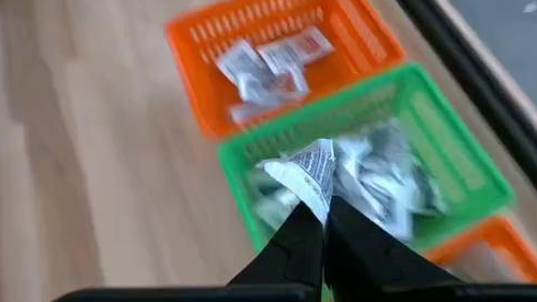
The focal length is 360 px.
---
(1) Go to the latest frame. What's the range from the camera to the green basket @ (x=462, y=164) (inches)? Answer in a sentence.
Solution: The camera is separated from the green basket @ (x=462, y=164) by 8.9 inches.
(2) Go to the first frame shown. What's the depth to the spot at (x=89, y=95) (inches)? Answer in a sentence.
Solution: Relative to the camera, the spot at (x=89, y=95) sits at a depth of 13.0 inches.
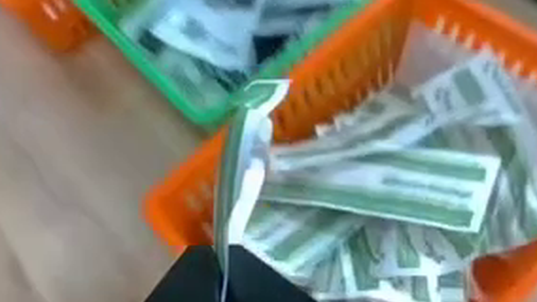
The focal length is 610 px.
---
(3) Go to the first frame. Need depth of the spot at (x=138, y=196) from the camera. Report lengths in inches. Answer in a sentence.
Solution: The spot at (x=138, y=196) has a depth from the camera of 11.3 inches.
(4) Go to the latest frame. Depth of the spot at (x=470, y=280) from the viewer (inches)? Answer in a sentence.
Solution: The spot at (x=470, y=280) is at a depth of 8.1 inches.
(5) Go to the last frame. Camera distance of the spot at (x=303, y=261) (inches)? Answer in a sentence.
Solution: The distance between the lens and the spot at (x=303, y=261) is 8.3 inches.
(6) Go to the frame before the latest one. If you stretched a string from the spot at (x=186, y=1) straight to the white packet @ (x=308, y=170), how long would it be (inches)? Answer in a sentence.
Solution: The distance separating the spot at (x=186, y=1) and the white packet @ (x=308, y=170) is roughly 12.5 inches.
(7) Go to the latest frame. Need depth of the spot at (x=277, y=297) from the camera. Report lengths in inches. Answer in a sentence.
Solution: The spot at (x=277, y=297) appears at a camera distance of 3.3 inches.
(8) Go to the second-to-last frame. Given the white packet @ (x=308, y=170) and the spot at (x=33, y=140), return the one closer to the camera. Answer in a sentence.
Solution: The nearer to the camera, of the white packet @ (x=308, y=170) and the spot at (x=33, y=140), is the white packet @ (x=308, y=170).
